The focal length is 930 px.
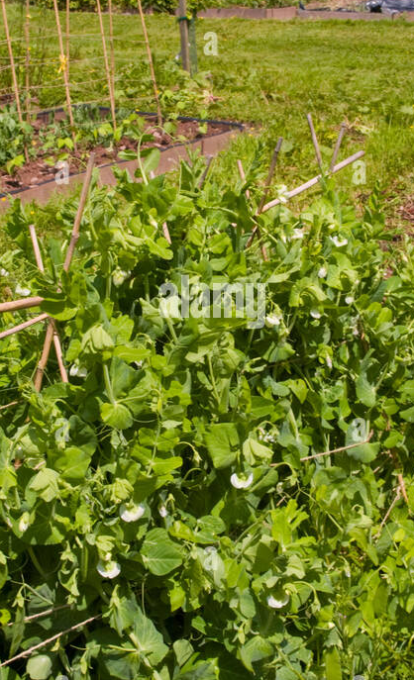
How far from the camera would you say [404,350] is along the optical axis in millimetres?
2466

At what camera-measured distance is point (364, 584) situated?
210 cm

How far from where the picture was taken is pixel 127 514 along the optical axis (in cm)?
175

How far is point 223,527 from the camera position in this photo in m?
1.90

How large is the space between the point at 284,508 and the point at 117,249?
2.32ft

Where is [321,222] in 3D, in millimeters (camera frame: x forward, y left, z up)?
(2497, -307, 315)

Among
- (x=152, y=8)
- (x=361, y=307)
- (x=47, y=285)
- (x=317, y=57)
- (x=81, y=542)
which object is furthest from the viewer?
(x=152, y=8)

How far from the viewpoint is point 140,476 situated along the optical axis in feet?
5.87

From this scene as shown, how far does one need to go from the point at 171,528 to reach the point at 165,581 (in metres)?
0.13

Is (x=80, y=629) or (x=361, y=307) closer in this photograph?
(x=80, y=629)

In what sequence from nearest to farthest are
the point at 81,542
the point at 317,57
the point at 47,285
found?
the point at 81,542 < the point at 47,285 < the point at 317,57

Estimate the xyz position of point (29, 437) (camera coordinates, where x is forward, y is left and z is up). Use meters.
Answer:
(1.85, 0.35, -0.19)

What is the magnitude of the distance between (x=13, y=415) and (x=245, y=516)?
686 millimetres

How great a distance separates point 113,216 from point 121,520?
2.73ft

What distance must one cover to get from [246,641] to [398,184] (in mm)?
4040

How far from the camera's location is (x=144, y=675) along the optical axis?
1809mm

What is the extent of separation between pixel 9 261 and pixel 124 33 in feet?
40.6

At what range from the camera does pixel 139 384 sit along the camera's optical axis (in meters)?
1.91

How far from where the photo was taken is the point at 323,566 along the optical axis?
6.56 ft

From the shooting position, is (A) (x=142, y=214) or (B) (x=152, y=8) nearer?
(A) (x=142, y=214)

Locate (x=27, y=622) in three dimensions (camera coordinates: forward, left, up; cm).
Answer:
(190, 37, -58)

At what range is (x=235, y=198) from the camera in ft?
8.08

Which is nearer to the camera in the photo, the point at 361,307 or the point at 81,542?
the point at 81,542
